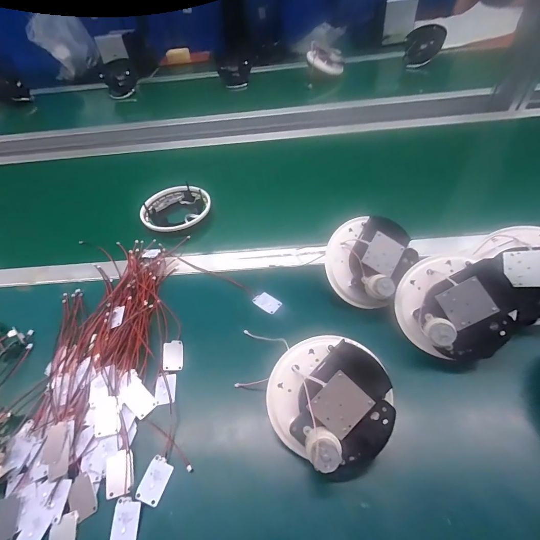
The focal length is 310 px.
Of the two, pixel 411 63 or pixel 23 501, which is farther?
pixel 411 63

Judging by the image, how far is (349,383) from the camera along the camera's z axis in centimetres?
28.9

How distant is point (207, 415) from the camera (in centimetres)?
35.8

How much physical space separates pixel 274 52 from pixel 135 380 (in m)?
1.31

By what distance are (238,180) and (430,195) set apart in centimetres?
85.8

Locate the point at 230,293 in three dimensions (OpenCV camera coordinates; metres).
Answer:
(-0.060, 0.035, 0.468)

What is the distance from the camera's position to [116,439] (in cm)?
33.8

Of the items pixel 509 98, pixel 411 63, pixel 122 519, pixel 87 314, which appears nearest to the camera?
pixel 122 519

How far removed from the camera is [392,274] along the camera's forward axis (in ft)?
1.30

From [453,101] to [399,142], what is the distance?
244mm

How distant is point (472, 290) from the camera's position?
0.34 m

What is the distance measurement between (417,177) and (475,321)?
3.318 ft

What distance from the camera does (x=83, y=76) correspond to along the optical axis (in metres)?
1.24

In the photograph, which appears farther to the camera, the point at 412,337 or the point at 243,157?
the point at 243,157

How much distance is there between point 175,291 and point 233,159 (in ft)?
3.81

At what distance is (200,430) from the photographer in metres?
0.35

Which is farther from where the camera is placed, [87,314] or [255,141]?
[255,141]

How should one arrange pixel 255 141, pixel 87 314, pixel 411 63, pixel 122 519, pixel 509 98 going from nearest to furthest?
pixel 122 519 < pixel 87 314 < pixel 509 98 < pixel 411 63 < pixel 255 141

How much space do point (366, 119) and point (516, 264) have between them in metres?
1.03

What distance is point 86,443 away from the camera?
340mm

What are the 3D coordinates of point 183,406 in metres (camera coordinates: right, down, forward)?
(-0.104, 0.163, 0.367)

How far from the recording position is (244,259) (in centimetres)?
51.6

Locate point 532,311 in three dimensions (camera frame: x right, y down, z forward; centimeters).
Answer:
(30.8, 4.8, 36.1)
